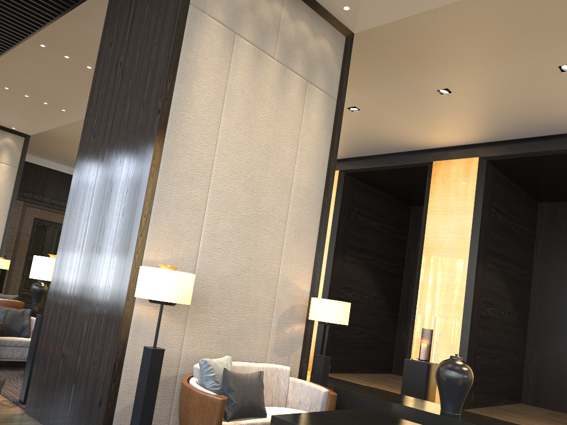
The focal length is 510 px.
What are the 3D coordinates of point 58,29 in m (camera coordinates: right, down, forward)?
(-2.82, -2.28, 6.47)

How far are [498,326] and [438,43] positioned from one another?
5.49 m

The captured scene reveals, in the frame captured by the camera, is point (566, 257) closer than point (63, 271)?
No

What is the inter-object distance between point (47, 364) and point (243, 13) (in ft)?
11.0

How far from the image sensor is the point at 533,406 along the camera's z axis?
972cm

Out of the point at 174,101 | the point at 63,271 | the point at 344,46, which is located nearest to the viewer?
the point at 174,101

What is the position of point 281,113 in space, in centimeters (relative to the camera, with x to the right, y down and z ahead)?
(-2, -91, 473)

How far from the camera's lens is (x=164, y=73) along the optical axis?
384cm

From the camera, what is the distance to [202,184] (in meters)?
4.04

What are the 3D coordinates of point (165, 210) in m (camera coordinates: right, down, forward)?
(-0.88, -0.02, 3.79)

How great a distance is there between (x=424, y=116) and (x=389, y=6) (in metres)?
3.19

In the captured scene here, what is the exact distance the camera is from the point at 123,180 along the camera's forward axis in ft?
12.8

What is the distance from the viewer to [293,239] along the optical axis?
482cm

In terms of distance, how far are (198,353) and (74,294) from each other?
1.10m

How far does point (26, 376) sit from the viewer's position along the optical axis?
4442 millimetres

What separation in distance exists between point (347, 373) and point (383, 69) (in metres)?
6.57

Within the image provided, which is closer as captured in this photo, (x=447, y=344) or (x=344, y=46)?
(x=344, y=46)

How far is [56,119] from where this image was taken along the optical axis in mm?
10138

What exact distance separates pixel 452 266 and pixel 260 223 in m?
5.12

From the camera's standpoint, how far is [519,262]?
387 inches

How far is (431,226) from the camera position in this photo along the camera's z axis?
897 cm

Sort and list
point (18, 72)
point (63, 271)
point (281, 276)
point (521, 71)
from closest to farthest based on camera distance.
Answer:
1. point (63, 271)
2. point (281, 276)
3. point (521, 71)
4. point (18, 72)
